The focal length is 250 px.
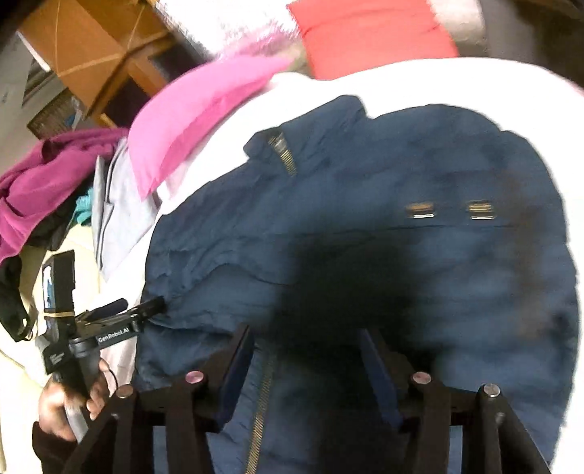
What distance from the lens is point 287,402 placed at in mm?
151

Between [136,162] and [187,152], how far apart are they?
0.381 feet

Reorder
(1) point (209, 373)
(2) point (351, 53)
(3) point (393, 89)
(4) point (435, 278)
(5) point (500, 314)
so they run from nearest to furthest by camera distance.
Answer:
(1) point (209, 373) < (5) point (500, 314) < (4) point (435, 278) < (3) point (393, 89) < (2) point (351, 53)

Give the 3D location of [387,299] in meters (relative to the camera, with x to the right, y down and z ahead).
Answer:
(0.066, 0.042, 0.158)

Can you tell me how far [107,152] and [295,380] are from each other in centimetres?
87.3

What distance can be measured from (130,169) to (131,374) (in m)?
0.541

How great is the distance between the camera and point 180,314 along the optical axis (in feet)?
0.856

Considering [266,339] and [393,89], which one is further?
[393,89]

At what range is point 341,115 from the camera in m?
0.276

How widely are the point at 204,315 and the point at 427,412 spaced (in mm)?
237

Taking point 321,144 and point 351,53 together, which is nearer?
point 321,144

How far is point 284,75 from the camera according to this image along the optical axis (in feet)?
1.697

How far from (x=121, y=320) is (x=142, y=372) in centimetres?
10.9

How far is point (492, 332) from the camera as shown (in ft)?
0.357

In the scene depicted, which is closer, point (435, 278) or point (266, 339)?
point (435, 278)

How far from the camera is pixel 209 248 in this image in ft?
0.945

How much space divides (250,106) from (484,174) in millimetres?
457

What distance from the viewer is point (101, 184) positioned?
572 millimetres

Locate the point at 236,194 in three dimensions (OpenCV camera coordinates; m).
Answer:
(-0.076, -0.059, 0.335)

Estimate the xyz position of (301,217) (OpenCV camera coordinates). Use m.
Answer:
(0.010, -0.020, 0.253)

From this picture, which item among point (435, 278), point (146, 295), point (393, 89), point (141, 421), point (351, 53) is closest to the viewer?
point (141, 421)

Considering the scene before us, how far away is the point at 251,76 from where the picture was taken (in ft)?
1.323

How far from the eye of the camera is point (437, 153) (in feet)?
0.638
